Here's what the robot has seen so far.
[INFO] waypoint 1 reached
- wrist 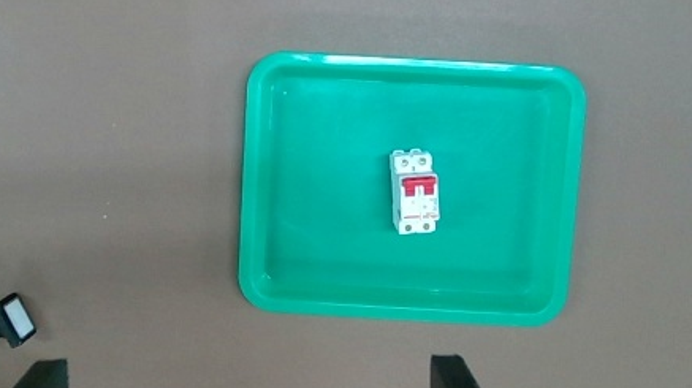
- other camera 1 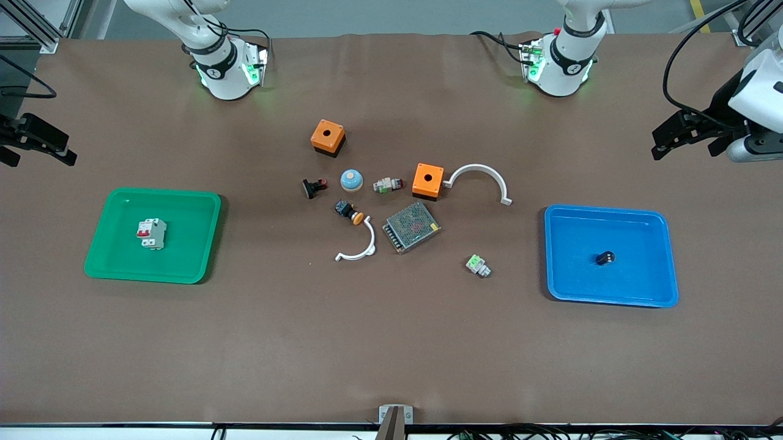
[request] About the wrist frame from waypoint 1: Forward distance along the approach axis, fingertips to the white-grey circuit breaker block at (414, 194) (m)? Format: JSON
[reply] {"answer_m": 0.403}
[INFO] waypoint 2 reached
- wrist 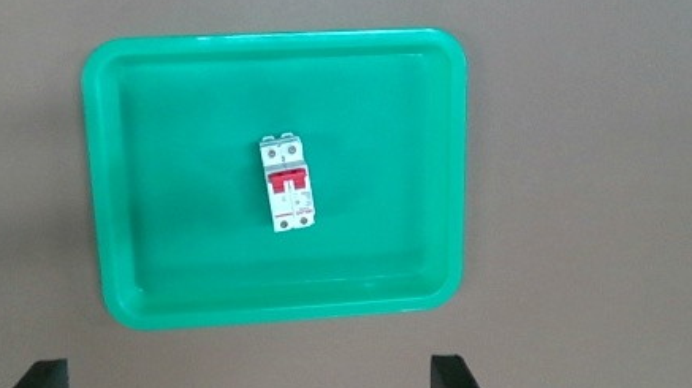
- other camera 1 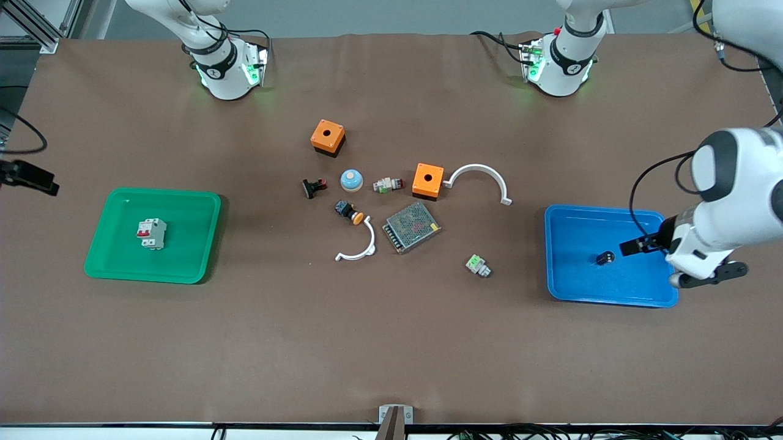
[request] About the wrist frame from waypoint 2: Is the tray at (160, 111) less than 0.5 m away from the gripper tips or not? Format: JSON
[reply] {"answer": true}
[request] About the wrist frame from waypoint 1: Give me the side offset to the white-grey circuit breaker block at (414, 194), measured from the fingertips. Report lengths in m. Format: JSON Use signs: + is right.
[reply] {"right_m": 0.130}
